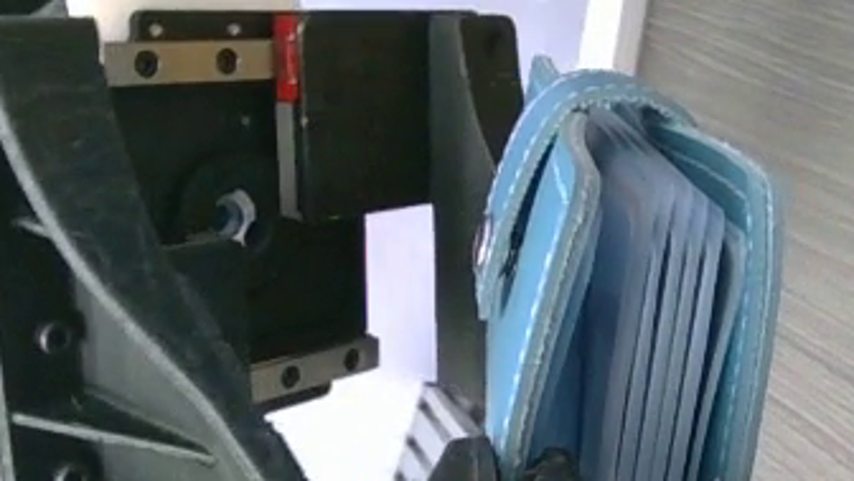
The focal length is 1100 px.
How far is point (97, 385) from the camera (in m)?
0.217
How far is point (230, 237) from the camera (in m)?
0.250
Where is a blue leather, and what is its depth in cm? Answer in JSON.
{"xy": [545, 194], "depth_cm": 13.4}
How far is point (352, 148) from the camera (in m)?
0.266
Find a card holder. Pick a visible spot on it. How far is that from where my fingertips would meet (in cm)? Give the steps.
Where the fingertips would meet: pixel (505, 470), depth ≈ 14.9 cm
Card holder: pixel (626, 245), depth ≈ 13.5 cm
Ahead = object depth - fingertip depth = 13.5 - 14.9 = -1.4 cm
Right of the fingertips ≈ 1.5 cm
Down from the fingertips ≈ -2.9 cm
Total distance = √(ahead² + right² + down²) = √((-1.4)² + 1.5² + (-2.9)²) = 3.6 cm
